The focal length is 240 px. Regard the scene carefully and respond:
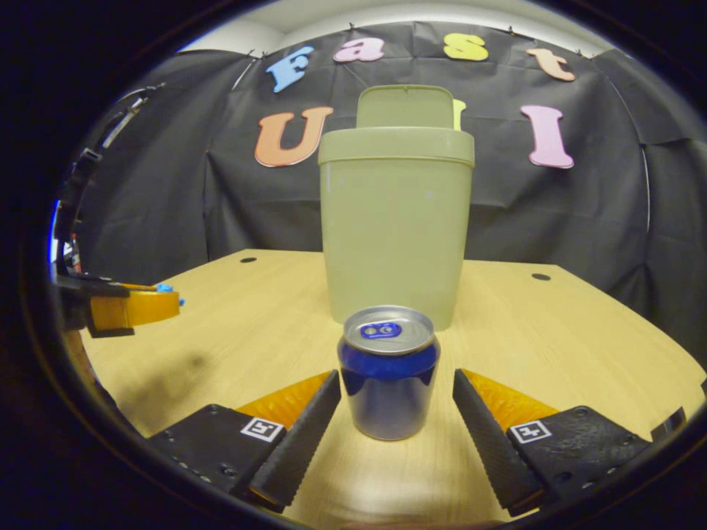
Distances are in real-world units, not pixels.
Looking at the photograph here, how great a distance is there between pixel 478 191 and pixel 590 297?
487 millimetres

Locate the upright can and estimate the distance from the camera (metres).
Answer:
[389, 372], 0.116 metres

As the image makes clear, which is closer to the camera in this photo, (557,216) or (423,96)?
(423,96)

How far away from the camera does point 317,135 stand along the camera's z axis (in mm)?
744

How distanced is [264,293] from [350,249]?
26.2 cm

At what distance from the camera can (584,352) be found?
175 millimetres

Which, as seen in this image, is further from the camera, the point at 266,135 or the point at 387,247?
the point at 266,135

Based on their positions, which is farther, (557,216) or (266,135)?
(266,135)

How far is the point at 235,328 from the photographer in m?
0.33

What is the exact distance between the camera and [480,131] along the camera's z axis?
0.58 meters

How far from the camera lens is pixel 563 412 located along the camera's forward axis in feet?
0.16

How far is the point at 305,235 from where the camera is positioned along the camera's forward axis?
82.9 cm

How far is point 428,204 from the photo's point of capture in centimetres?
25.3

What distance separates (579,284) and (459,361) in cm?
47.9

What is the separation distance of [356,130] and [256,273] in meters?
0.49

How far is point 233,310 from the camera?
0.39 metres

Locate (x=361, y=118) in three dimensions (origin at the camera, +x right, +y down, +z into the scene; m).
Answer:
(-0.003, -0.332, 0.387)

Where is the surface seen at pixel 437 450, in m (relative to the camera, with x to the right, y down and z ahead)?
(0.054, 0.166, 0.120)
